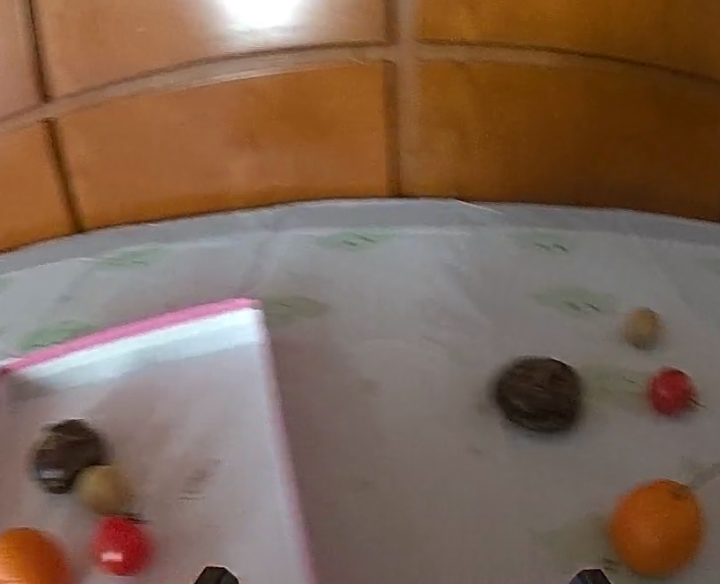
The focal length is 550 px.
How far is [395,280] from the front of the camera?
0.41m

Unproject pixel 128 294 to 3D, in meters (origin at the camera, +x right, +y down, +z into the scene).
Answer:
(-0.189, -0.006, 0.419)

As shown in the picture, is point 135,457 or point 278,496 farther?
point 135,457

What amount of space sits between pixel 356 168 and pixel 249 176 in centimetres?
11.2

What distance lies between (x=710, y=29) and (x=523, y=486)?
522 mm

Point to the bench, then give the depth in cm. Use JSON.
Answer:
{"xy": [450, 290], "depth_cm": 38.9}

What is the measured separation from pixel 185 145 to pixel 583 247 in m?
0.41

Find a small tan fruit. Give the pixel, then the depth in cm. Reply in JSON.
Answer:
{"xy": [105, 486], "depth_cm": 22.0}

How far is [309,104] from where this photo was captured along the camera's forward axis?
0.53 metres

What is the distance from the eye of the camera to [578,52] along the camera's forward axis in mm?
481

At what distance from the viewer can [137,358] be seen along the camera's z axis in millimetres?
324

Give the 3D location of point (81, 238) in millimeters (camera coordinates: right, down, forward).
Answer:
(-310, -75, 556)

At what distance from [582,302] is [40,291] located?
470 millimetres

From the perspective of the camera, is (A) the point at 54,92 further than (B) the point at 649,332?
Yes

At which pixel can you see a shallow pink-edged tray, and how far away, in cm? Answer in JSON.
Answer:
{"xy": [236, 502], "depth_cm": 23.0}

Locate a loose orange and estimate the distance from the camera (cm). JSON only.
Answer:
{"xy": [656, 526], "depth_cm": 17.6}

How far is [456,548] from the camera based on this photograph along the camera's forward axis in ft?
0.67

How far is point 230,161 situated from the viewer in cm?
55.8

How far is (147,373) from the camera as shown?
0.32m

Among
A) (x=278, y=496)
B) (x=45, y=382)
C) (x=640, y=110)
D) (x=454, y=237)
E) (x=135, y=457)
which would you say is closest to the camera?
(x=278, y=496)

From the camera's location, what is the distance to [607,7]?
17.70 inches

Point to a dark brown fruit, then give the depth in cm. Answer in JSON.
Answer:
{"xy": [69, 455], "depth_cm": 23.4}
